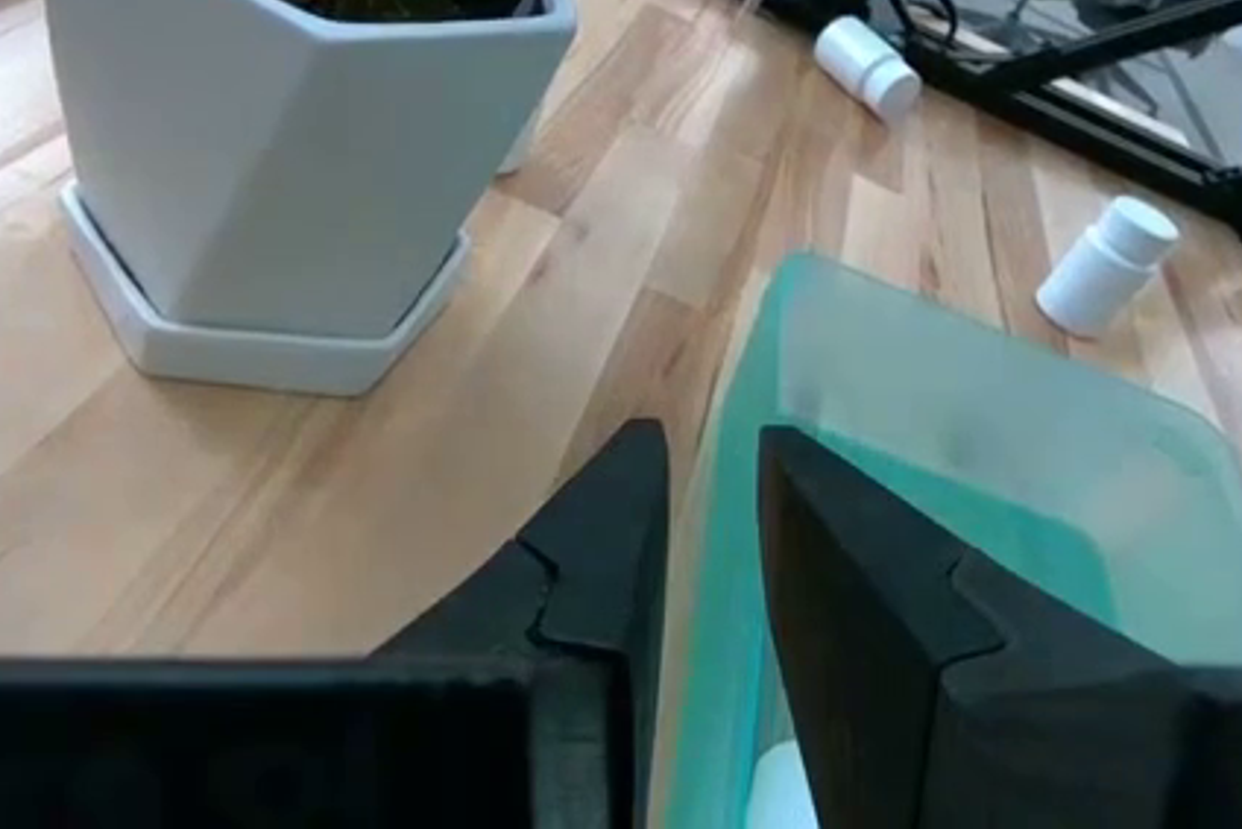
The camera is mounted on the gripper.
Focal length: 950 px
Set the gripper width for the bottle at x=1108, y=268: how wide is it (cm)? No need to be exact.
roughly 4 centimeters

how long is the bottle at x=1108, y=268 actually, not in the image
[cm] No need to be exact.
roughly 8 centimeters

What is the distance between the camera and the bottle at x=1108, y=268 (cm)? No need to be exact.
roughly 48 centimeters

